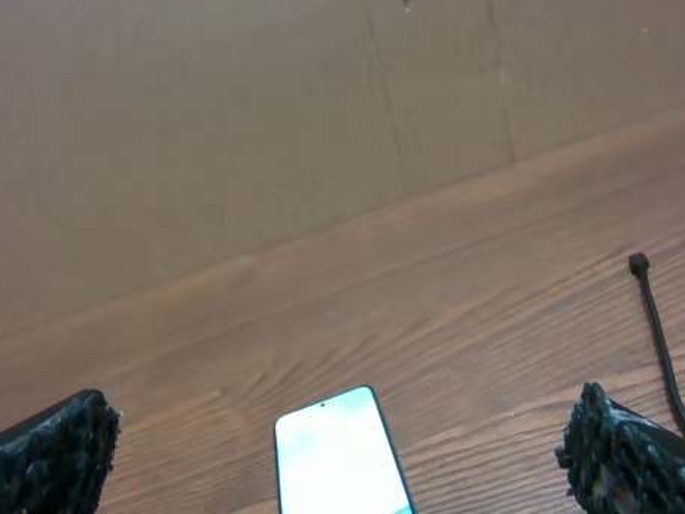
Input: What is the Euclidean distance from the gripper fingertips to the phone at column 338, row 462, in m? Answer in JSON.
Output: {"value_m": 0.227}
